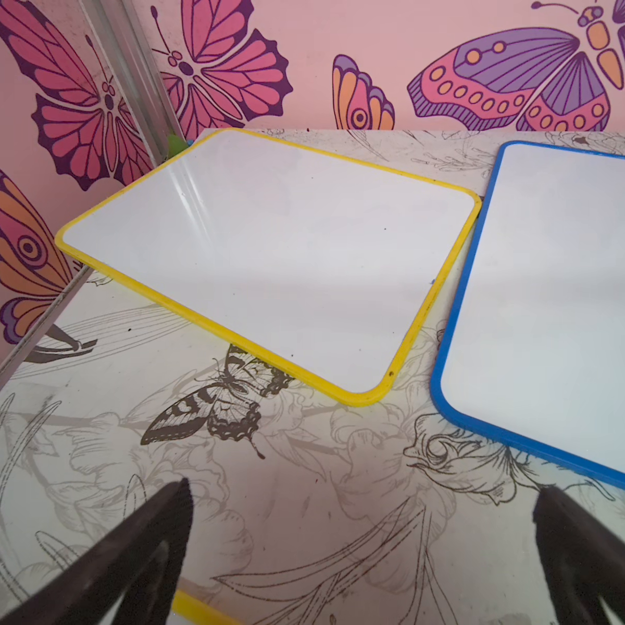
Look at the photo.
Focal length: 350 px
| the board at (295, 246) offset left or right of the gripper (inches; use signs: + is right) | -2.1 |
| remaining TCP advance to the board at (295, 246) (inches) | 7.7 |
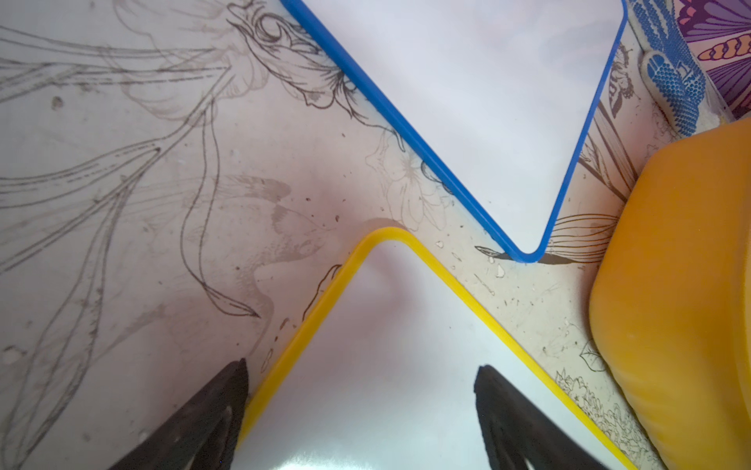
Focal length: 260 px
| the shallow yellow-orange plastic storage box at (671, 291) offset left or right of the gripper (inches; positive means right) | 6.6 |
| remaining TCP advance to the blue-edged whiteboard at (483, 77) (inches) | 4.7 |
